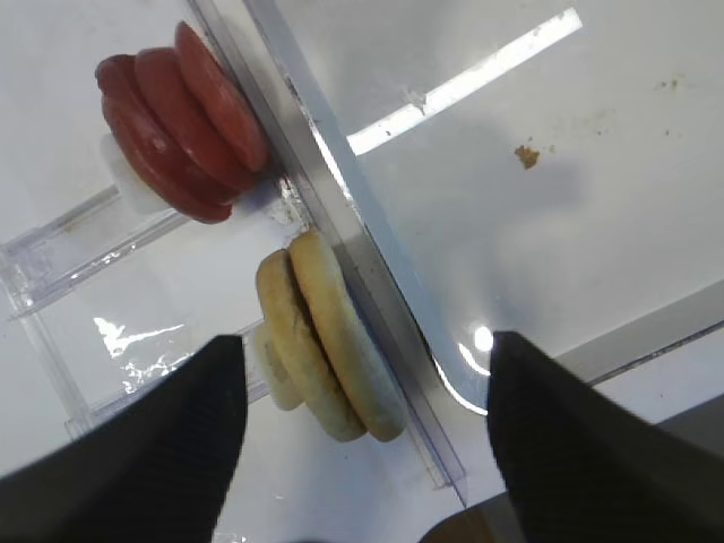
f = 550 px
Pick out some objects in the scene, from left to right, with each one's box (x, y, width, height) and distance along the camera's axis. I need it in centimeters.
- red sausage: [96, 55, 138, 167], 23.3 cm
- red sausage: [135, 48, 120, 145], 23.9 cm
- red sausage: [175, 21, 93, 151], 21.0 cm
- white tray: [245, 0, 479, 412], 26.8 cm
- brown crumb: [515, 145, 25, 25], 26.9 cm

